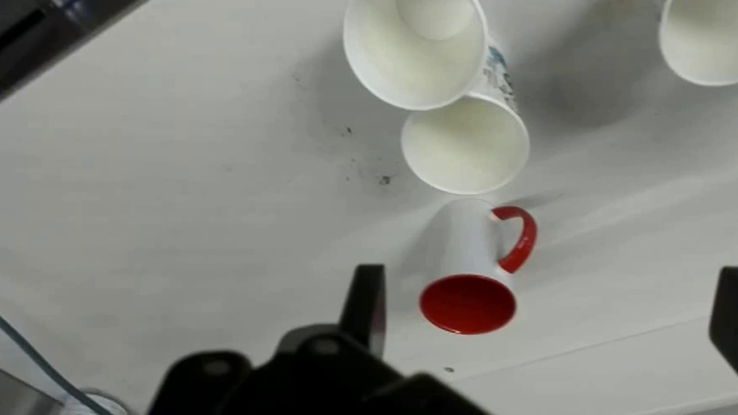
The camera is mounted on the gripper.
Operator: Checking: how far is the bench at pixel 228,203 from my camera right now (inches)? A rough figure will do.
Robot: The bench at pixel 228,203 sits about 25 in away.
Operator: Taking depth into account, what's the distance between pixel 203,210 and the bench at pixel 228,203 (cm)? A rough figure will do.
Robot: Best guess: 3 cm.
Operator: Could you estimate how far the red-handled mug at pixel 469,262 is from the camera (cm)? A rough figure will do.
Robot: About 52 cm from the camera.
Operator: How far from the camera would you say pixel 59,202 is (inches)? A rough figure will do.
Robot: I'd estimate 27 in.
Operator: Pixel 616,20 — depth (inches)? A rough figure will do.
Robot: I'd say 18 in.
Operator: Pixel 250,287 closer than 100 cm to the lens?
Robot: Yep
